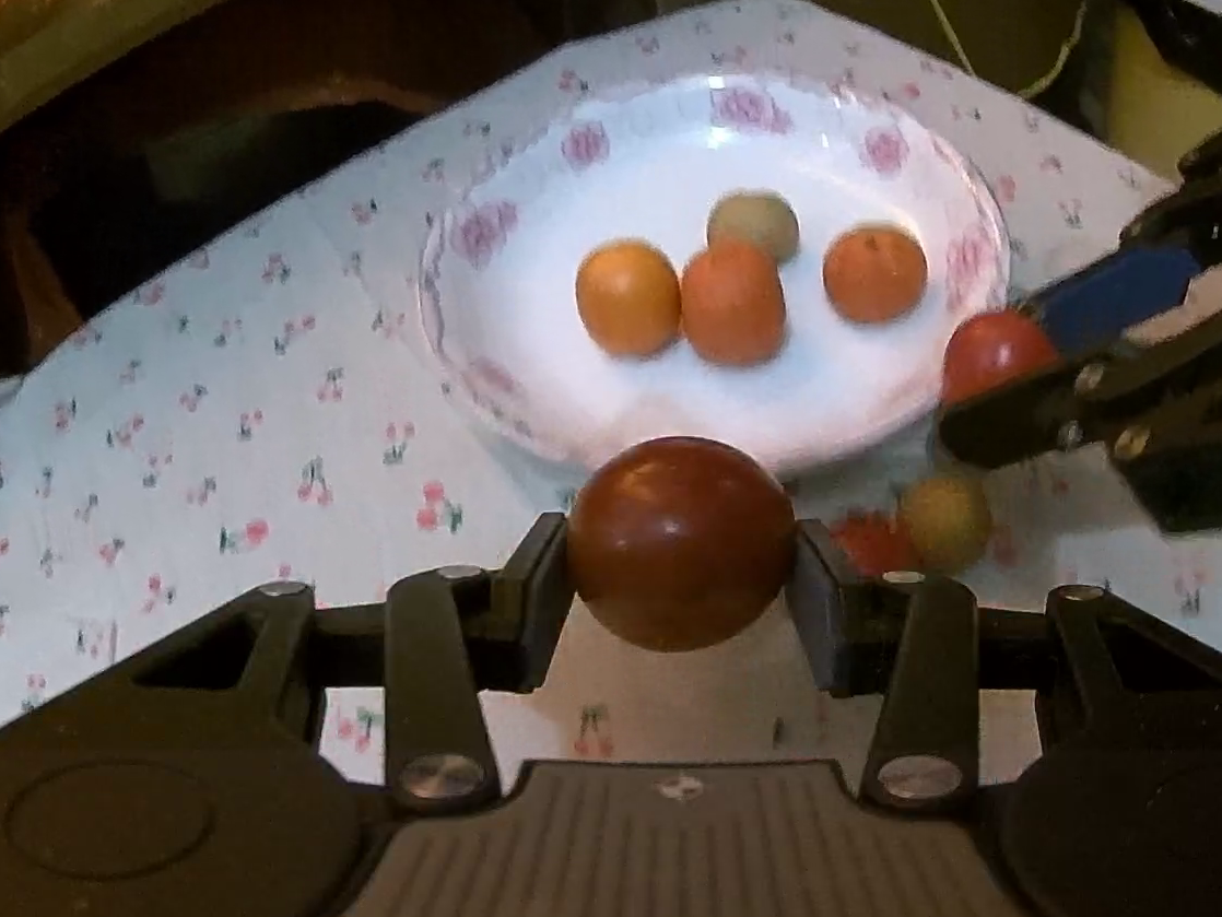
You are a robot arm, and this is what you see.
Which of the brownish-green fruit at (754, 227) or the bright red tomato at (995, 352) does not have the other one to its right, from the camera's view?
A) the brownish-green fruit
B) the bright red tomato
B
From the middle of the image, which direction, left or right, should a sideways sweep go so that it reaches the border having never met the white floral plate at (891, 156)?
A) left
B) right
A
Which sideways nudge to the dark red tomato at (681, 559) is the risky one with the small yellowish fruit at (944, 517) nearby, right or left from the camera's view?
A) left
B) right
B
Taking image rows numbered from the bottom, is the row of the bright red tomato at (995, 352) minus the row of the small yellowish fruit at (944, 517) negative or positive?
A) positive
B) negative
A
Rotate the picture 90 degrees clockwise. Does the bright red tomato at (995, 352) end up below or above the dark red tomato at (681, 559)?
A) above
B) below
B
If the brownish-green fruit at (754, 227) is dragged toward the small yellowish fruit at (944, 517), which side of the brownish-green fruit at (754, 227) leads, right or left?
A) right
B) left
A
